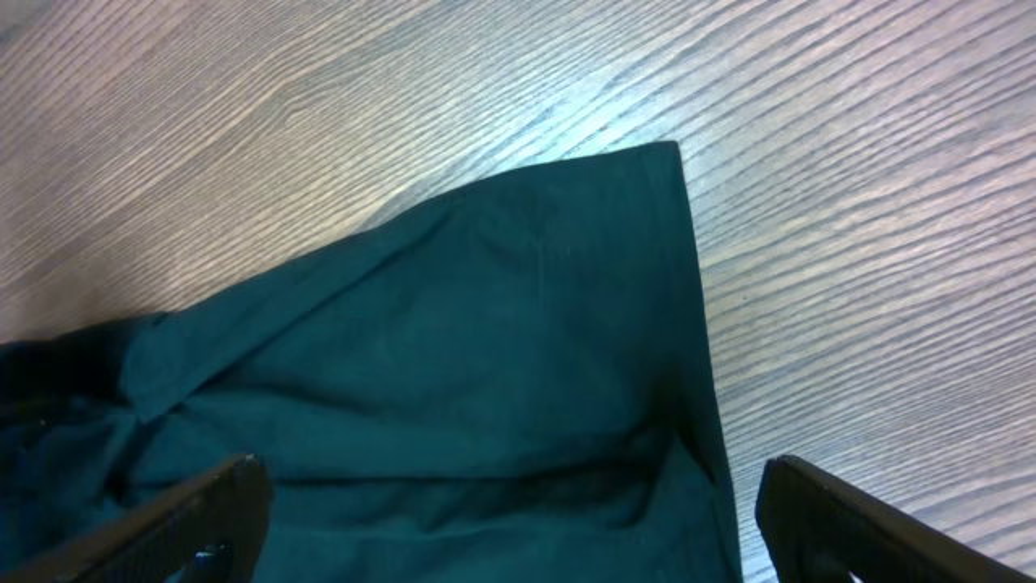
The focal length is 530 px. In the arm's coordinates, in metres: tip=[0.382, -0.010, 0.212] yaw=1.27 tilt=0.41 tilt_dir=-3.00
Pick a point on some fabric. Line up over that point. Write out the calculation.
Fabric: pixel (455, 373)
Where the gripper would land: (584, 328)
Gap right in the picture ≈ -0.078 m
Gap up in the picture ≈ -0.031 m
Picture right, in the arm's axes = (cos(yaw), sin(yaw)) = (cos(1.27), sin(1.27)) = (0.296, 0.955)
Picture up, in the arm's axes = (-sin(yaw), cos(yaw)) = (-0.955, 0.296)
Move = gap right * picture right + gap up * picture up = -0.078 * (0.296, 0.955) + (-0.031) * (-0.955, 0.296) = (0.007, -0.084) m
Target = tip + move = (0.382, -0.010) + (0.007, -0.084) = (0.389, -0.094) m
Length of the move = sqrt(0.007^2 + (-0.084)^2) = 0.084 m
Lined up before moving (within 0.02 m)? 0.084 >= 0.02, so no
